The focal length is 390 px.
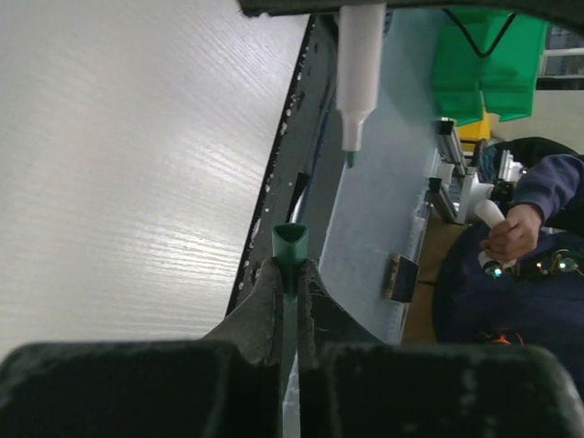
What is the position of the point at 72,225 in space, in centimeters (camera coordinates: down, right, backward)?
(0.3, -10.7, -19.1)

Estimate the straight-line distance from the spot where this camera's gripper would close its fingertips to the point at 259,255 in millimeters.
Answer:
179

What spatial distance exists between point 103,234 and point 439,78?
64.3 centimetres

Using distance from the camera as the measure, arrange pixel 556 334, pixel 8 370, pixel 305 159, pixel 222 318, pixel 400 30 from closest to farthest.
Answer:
pixel 8 370 < pixel 222 318 < pixel 305 159 < pixel 400 30 < pixel 556 334

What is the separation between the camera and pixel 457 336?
90.8 centimetres

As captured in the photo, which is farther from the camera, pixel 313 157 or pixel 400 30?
pixel 400 30

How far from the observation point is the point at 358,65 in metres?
0.115

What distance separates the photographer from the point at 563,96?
353.5 cm

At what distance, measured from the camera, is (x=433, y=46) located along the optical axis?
665mm

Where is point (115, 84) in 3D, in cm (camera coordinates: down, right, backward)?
(-6.8, -8.9, -19.8)

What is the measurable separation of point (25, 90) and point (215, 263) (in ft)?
0.519

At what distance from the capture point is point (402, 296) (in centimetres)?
68.3

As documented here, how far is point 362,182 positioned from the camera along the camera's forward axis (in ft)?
1.602

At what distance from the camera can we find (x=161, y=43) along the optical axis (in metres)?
0.217

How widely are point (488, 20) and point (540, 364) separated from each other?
0.765 metres

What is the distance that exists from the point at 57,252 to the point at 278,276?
0.125 m

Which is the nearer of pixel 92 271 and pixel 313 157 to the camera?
pixel 92 271

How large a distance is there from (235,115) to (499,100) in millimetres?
592

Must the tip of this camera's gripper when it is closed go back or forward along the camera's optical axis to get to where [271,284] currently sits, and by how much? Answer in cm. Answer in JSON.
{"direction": "back", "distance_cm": 3.4}

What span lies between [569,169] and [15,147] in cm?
88.1

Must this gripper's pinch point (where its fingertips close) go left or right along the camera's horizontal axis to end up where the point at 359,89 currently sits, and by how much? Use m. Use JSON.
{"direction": "right", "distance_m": 0.020}

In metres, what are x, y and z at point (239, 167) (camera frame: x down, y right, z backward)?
(-0.038, -0.039, -0.290)

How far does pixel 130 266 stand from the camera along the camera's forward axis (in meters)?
0.224

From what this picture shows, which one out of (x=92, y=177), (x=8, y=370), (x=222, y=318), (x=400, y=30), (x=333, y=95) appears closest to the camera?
(x=8, y=370)

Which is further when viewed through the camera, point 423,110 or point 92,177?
point 423,110

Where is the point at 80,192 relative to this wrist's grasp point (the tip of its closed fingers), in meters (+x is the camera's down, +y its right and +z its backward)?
(-0.031, -0.104, -0.043)

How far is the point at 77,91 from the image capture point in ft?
0.600
